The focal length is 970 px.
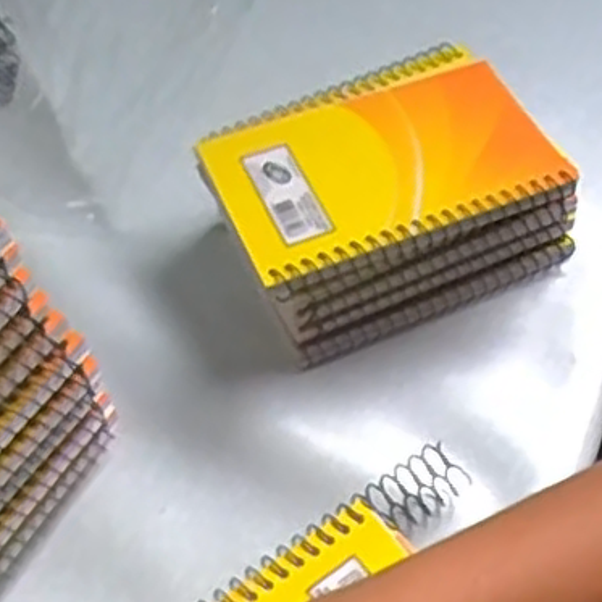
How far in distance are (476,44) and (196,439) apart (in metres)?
0.27

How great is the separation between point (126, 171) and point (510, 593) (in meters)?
0.27

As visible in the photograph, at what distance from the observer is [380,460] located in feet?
1.19

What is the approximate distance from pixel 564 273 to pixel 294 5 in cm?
20.6

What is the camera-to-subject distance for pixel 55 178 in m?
0.46

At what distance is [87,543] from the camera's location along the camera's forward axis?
13.98 inches

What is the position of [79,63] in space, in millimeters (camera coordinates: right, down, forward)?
(-102, -110, 481)

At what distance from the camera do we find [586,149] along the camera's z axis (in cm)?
46.2

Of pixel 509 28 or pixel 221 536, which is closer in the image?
pixel 221 536

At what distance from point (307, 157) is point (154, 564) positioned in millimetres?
167

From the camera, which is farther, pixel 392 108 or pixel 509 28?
pixel 509 28

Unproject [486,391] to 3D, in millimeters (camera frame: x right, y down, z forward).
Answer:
(74, 36, 381)

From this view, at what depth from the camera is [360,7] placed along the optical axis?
528 mm

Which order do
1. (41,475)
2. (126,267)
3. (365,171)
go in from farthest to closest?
1. (126,267)
2. (365,171)
3. (41,475)

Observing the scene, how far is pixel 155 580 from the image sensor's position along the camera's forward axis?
1.132 ft

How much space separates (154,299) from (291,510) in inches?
4.57

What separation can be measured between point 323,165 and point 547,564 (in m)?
0.19

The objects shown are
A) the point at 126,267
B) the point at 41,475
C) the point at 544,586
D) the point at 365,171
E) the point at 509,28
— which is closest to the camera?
the point at 544,586

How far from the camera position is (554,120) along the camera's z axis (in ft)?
1.55

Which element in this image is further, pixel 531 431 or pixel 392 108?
pixel 392 108

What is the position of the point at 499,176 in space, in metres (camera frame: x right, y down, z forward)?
(0.077, -0.048, 0.379)

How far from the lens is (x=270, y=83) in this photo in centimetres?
50.5

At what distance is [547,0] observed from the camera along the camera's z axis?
532 mm
